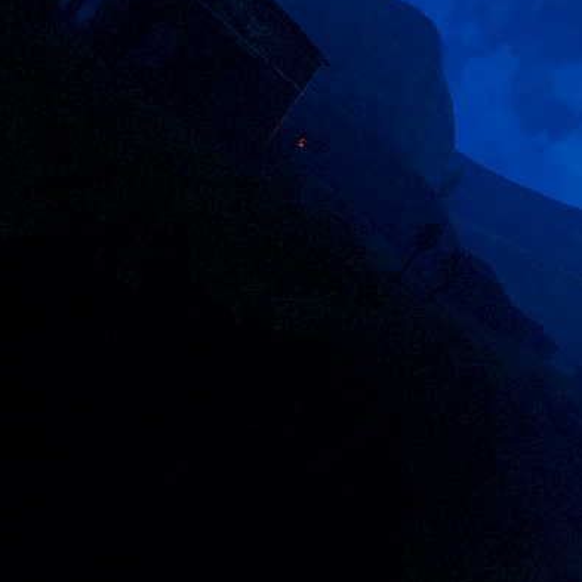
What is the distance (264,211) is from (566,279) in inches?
2507

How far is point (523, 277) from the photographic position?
224 ft

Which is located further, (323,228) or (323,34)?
(323,34)

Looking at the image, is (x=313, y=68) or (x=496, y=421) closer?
(x=496, y=421)

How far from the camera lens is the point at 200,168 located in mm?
16243

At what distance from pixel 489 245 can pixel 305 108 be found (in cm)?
4598

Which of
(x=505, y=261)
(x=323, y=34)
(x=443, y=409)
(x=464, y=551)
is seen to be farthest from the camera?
(x=505, y=261)

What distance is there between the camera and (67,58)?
14.8m

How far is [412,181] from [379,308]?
28342mm

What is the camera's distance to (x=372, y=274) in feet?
66.1

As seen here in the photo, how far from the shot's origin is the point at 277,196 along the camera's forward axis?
20020 millimetres

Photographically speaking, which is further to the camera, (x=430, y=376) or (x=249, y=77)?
(x=249, y=77)

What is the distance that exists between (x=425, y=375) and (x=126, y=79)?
16.5 m

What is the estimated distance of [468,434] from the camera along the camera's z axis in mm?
17921

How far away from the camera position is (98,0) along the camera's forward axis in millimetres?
40186

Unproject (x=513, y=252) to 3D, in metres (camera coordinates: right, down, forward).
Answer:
(34.65, -6.46, 74.32)

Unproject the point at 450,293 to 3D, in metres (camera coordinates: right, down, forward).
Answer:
(11.47, -0.02, 34.54)

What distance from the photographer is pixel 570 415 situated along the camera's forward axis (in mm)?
30949

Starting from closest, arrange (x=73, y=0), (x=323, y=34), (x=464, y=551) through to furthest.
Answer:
(x=464, y=551) → (x=73, y=0) → (x=323, y=34)

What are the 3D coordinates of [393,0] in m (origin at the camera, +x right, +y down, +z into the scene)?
(14.77, -41.77, 62.99)

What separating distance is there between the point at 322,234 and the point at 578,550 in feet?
64.8

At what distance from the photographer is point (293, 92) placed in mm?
25615

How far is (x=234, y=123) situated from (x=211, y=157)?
8561 millimetres
